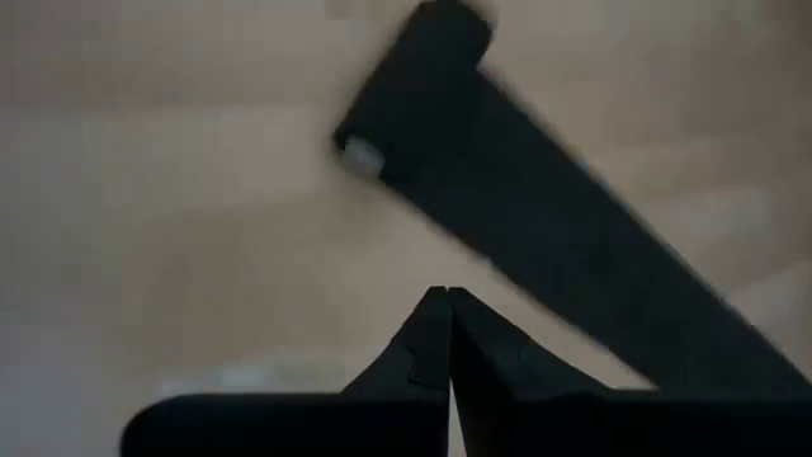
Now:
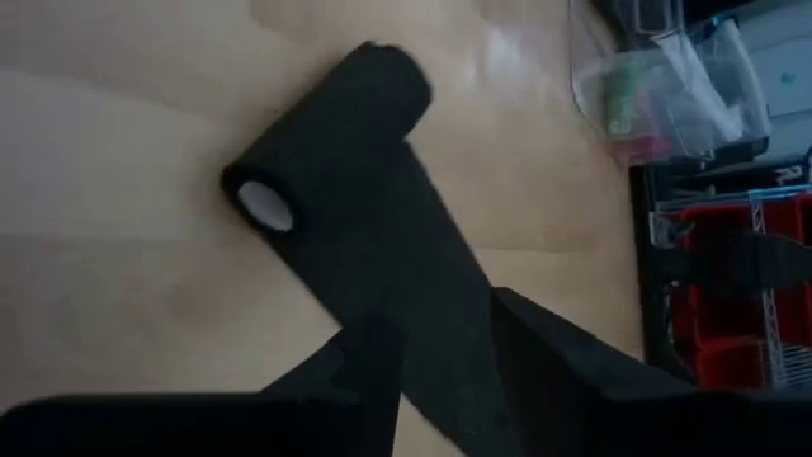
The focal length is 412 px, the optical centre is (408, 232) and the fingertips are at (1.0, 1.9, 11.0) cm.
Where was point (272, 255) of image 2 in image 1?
[385, 191]
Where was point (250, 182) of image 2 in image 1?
[350, 140]
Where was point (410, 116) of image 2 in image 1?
[475, 49]
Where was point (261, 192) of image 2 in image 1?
[361, 145]
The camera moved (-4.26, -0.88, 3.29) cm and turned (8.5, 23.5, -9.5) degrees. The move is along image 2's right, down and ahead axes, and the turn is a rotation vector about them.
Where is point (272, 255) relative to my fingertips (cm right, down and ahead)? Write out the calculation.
Match in image 1: (385, 191)
Lens distortion: small
Corrected for the turn = (385, 191) rotated by (-8.5, -23.5, 9.5) degrees = (205, 233)
Disparity in x = 205 − 272 = -67 px
Pixels from centre = 205 − 408 = -203 px
Depth = (focal length × move right − pixels from centre × move ahead) ÷ disparity = (412 × (-4.26) − (-203) × 3.29) ÷ (-67) = (-1755.12 − (-667.87)) ÷ (-67) = -1087.25 ÷ (-67) = 16.2 cm
Right of the camera = (x − centre x) × depth ÷ focal length = (272 − 408) × 16.2 ÷ 412 = -5.3 cm
Down from the camera = (y − centre y) × depth ÷ focal length = (255 − 232) × 16.2 ÷ 412 = 0.9 cm
From the fingertips = (right, down, depth) − fingertips = (-5.3, 0.9, 16.2) − (1.0, 1.9, 11.0) = (-6.3, -1.0, 5.2) cm
Between the fingers? no
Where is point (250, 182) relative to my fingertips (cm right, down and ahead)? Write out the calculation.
Match in image 1: (350, 140)
Lens distortion: small
Corrected for the turn = (350, 140) rotated by (-8.5, -23.5, 9.5) degrees = (174, 170)
Disparity in x = 174 − 250 = -76 px
Pixels from centre = 174 − 408 = -234 px
Depth = (focal length × move right − pixels from centre × move ahead) ÷ disparity = (412 × (-4.26) − (-234) × 3.29) ÷ (-76) = (-1755.12 − (-769.86)) ÷ (-76) = -985.26 ÷ (-76) = 13.0 cm
Right of the camera = (x − centre x) × depth ÷ focal length = (250 − 408) × 13.0 ÷ 412 = -5.0 cm
Down from the camera = (y − centre y) × depth ÷ focal length = (182 − 232) × 13.0 ÷ 412 = -1.6 cm
From the fingertips = (right, down, depth) − fingertips = (-5.0, -1.6, 13.0) − (1.0, 1.9, 11.0) = (-6.0, -3.5, 2.0) cm
Between the fingers? no
